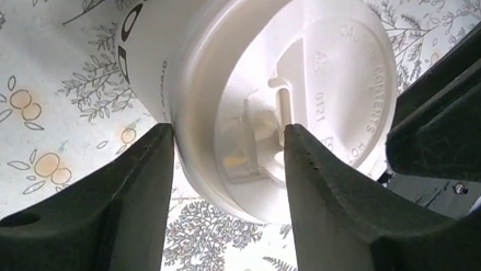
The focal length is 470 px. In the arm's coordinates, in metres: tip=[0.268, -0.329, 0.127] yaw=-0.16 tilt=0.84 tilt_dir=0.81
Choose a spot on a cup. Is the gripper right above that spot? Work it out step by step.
Cup: pixel (256, 54)
Where the gripper would land: (231, 126)
Gap right in the picture ≈ 0.001 m
Gap up in the picture ≈ 0.025 m
Picture right, in the arm's axes = (cos(yaw), sin(yaw)) = (cos(-0.16), sin(-0.16)) = (0.987, -0.159)
Picture up, in the arm's axes = (-sin(yaw), cos(yaw)) = (0.159, 0.987)
Move = gap right × picture right + gap up × picture up = 0.001 × (0.987, -0.159) + 0.025 × (0.159, 0.987) = (0.005, 0.025) m
Target = tip + move = (0.268, -0.329) + (0.005, 0.025) = (0.273, -0.304) m
Length of the move = √(0.005² + 0.025²) = 0.025 m
Lined up (within 0.02 m)? 0.025 ≥ 0.02, so no
